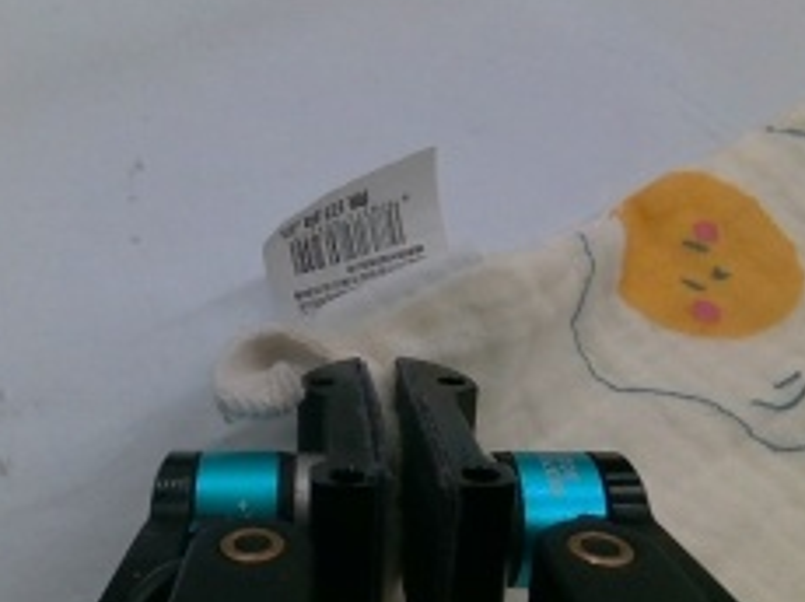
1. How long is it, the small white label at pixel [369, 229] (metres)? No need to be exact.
0.03 m
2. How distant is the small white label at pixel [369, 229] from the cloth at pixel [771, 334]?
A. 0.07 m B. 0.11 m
A. 0.07 m
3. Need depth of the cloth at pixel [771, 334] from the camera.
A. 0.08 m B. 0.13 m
B. 0.13 m
